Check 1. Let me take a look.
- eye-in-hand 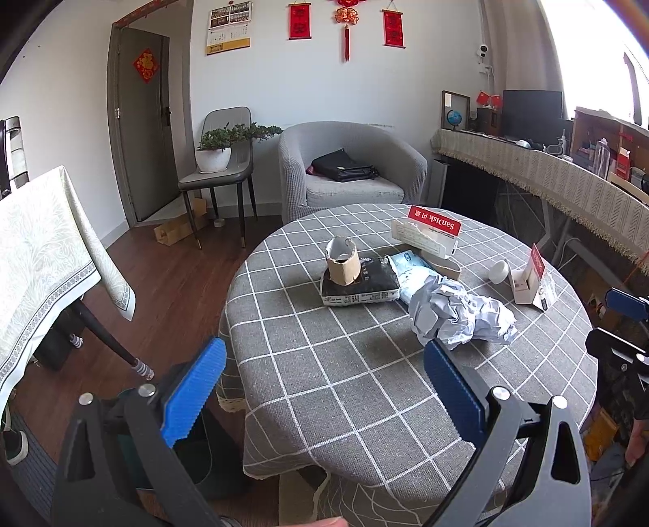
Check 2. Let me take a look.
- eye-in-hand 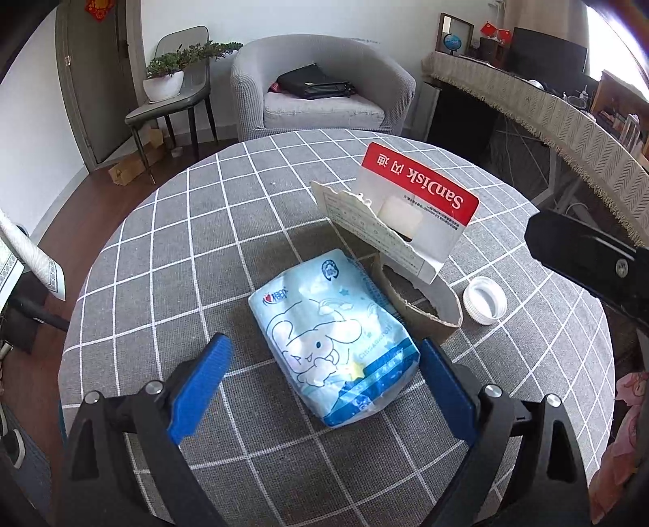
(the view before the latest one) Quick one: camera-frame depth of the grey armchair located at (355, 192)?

Maybe 1.101m.

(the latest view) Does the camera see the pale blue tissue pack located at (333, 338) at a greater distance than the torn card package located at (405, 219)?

no

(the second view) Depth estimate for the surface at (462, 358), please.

That's 0.116m.

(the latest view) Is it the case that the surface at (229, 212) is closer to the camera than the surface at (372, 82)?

yes

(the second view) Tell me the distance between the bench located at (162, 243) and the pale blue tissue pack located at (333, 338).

The distance is about 0.141m.

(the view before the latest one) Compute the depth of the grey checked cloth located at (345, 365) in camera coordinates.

It's 0.181m away.

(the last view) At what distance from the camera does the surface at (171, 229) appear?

It's 0.163m away.

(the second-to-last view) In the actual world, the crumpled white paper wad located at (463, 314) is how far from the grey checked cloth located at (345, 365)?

That's roughly 0.095m.

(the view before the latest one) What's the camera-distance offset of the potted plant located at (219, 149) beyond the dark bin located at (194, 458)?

Roughly 0.746m farther from the camera.

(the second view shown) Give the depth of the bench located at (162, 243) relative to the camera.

The depth is 0.155m.

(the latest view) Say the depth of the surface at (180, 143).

Close to 1.321m.

